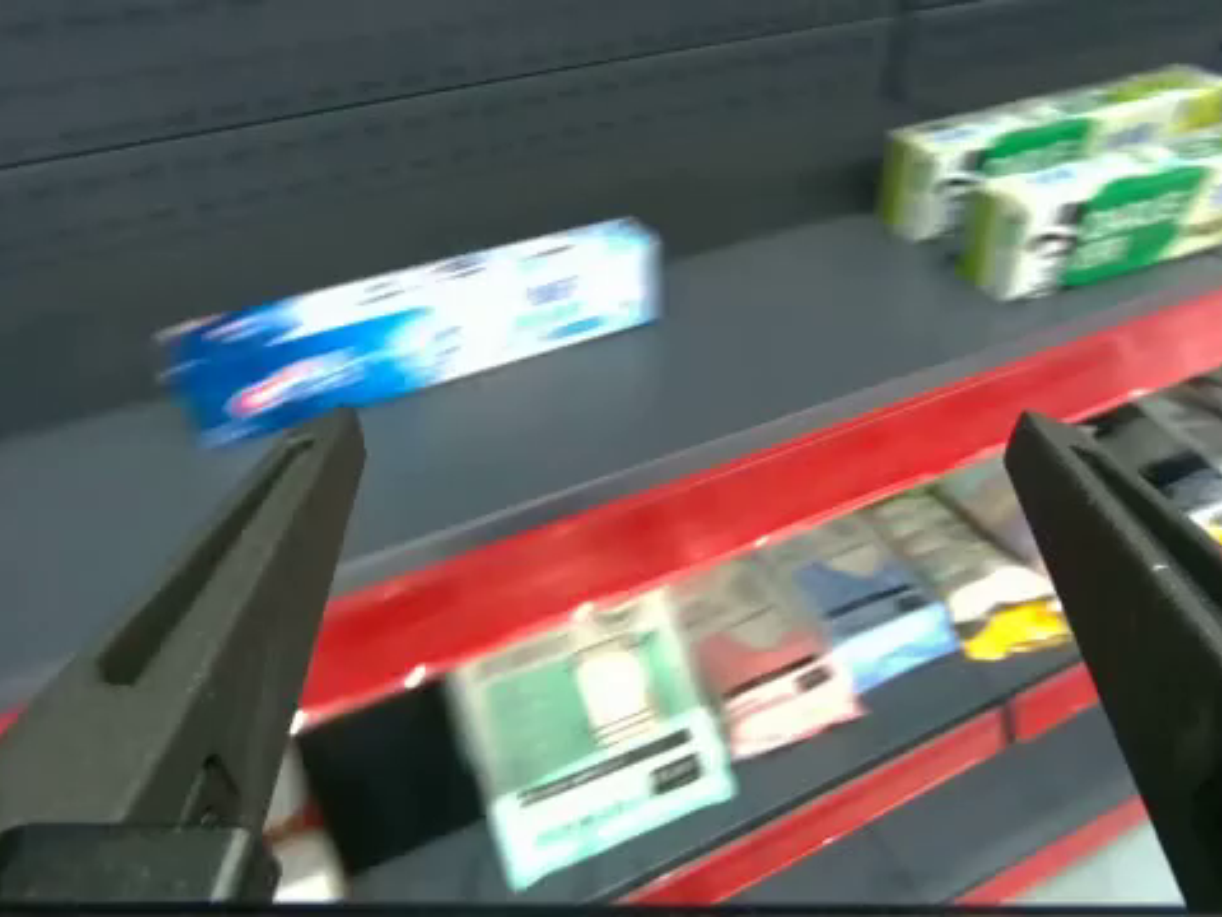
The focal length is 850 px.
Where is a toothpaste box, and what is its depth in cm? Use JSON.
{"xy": [383, 334], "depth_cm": 35.5}
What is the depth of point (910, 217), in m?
0.453
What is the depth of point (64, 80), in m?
0.435
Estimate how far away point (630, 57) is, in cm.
54.5
